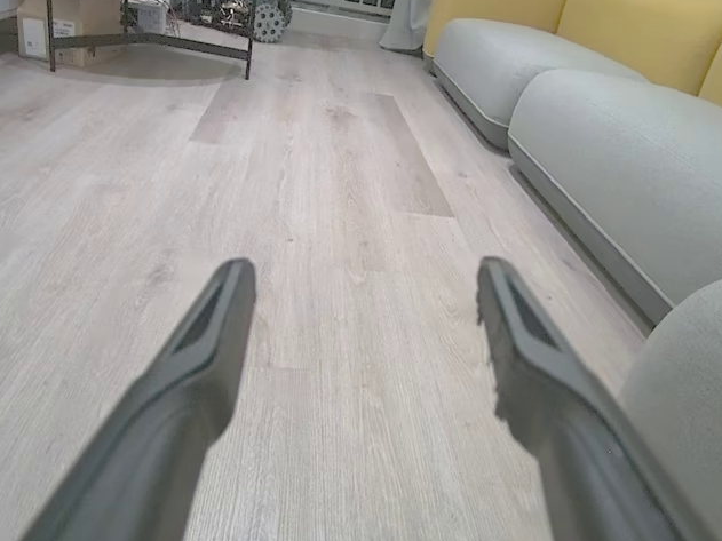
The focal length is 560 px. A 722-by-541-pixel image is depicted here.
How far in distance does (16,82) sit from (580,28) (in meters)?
2.312

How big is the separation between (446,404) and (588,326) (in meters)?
0.405

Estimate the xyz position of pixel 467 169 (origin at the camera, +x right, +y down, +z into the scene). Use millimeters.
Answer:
(334, -320, 1740)

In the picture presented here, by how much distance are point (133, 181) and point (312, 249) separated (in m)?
0.476

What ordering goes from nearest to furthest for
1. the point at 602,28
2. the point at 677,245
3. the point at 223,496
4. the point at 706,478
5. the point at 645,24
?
the point at 706,478
the point at 223,496
the point at 677,245
the point at 645,24
the point at 602,28

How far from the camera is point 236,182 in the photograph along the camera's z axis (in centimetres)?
139.2

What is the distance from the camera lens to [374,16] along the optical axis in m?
3.612

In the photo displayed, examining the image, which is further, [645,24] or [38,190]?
[645,24]

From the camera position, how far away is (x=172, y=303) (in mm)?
956

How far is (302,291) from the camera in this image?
3.428 feet

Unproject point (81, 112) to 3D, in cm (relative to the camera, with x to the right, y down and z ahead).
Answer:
(-82.0, -46.3, 161.7)

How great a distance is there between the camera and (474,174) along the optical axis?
171.4 centimetres

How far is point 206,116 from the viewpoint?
1.779 meters

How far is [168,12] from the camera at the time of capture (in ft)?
8.979

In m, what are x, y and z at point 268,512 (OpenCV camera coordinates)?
(-0.105, 0.274, 0.670)

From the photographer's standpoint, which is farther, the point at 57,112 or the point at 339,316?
the point at 57,112

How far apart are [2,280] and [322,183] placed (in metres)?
0.759

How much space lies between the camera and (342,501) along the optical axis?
69.7cm

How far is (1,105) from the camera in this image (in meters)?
1.577

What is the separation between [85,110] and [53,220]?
26.64 inches

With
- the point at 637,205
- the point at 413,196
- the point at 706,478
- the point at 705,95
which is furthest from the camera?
the point at 705,95

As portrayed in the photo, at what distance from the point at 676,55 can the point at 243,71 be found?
1689mm

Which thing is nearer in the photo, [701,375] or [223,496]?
[701,375]
